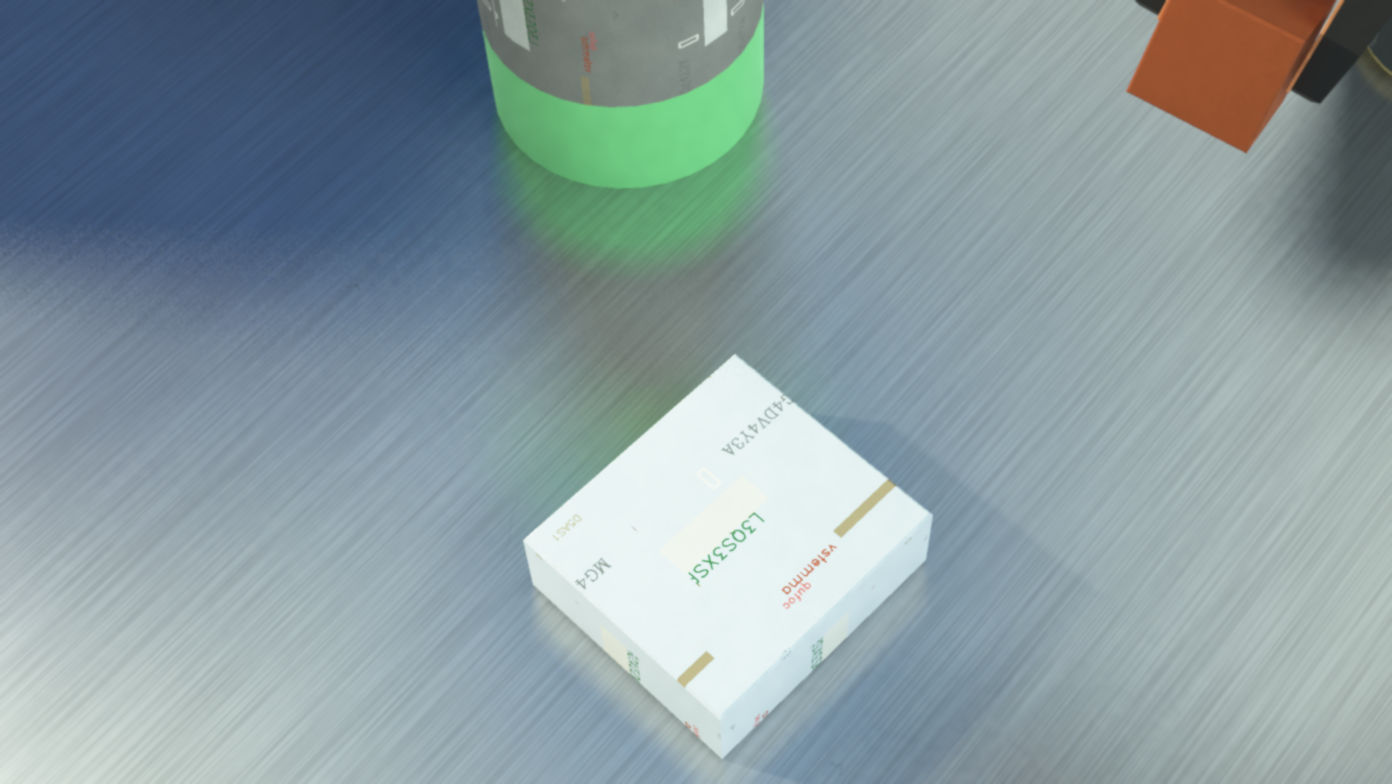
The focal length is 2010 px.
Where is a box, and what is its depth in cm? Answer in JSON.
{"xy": [728, 552], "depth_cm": 53.4}
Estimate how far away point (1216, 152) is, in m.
0.634
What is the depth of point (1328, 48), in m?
0.356
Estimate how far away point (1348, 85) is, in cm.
64.6
